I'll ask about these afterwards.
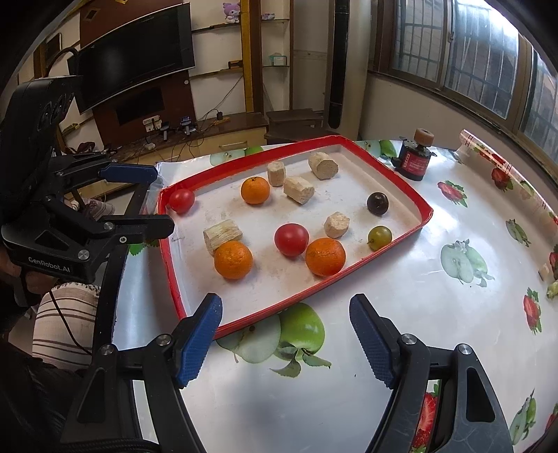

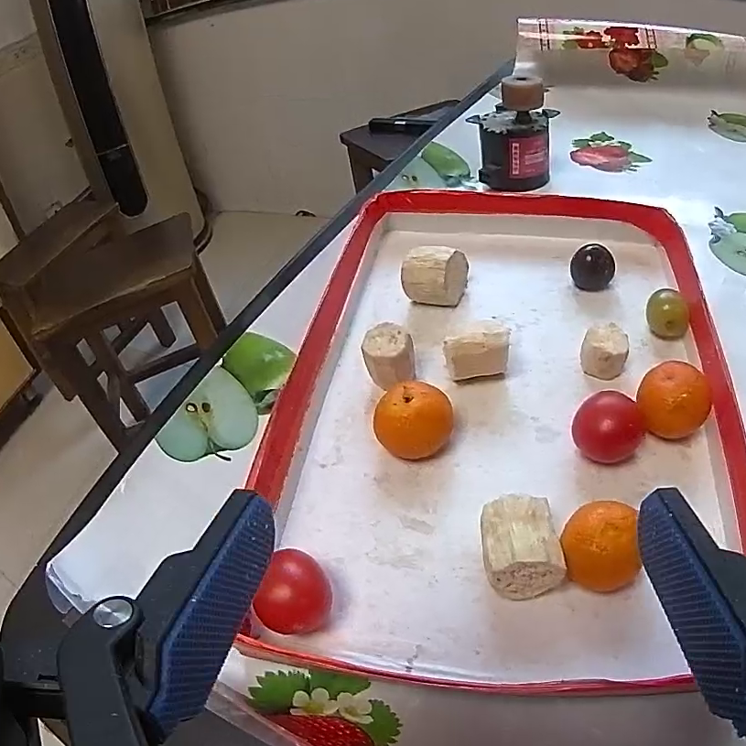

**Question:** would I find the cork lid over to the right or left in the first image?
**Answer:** right

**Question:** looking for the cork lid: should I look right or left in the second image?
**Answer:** right

